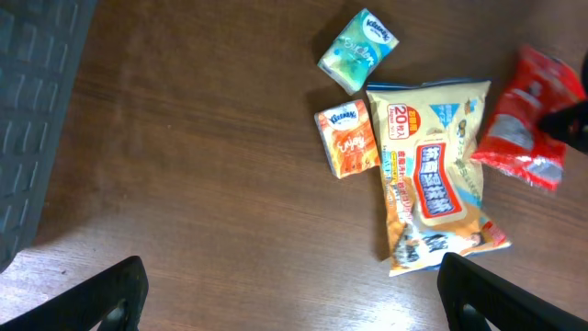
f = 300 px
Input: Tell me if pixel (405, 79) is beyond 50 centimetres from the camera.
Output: no
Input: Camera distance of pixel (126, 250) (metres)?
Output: It's roughly 0.33 metres from the lens.
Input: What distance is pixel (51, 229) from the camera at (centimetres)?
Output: Roughly 32 centimetres.
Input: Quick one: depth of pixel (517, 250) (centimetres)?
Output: I'd estimate 38 centimetres.
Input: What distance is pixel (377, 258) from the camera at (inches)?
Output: 14 inches or so.
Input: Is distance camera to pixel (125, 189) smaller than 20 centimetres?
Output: no
